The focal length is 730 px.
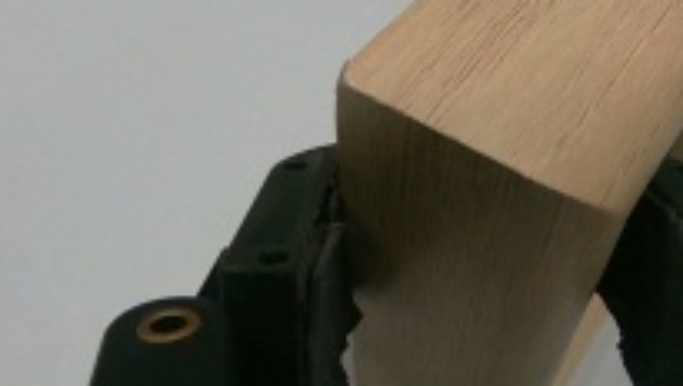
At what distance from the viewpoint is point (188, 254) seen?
205 mm

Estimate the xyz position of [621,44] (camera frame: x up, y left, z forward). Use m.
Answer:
(0.015, -0.028, 0.069)

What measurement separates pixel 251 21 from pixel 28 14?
0.081m

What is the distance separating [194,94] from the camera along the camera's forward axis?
24.3cm

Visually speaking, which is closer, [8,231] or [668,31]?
[668,31]

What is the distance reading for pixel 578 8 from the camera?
0.073m

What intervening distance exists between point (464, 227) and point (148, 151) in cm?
17.0

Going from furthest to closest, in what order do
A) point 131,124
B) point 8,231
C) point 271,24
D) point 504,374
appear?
point 271,24 → point 131,124 → point 8,231 → point 504,374

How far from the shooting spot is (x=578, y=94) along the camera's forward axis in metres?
0.066

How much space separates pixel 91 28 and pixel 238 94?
6.5 cm

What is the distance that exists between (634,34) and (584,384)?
0.125 m

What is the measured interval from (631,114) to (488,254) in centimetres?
2.1

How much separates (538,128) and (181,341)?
40mm

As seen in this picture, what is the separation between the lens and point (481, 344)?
9.0cm

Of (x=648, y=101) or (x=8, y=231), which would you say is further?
(x=8, y=231)

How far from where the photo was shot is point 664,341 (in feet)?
0.247

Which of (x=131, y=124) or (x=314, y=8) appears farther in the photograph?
(x=314, y=8)

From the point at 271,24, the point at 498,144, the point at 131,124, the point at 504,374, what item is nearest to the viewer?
the point at 498,144

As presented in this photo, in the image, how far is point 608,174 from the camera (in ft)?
0.204

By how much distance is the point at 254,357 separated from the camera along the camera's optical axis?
0.258ft

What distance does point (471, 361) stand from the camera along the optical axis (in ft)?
0.309

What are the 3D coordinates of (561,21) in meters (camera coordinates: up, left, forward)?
(0.018, -0.023, 0.072)

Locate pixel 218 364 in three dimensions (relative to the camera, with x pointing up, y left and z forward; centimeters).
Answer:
(-1.6, 1.1, 6.9)
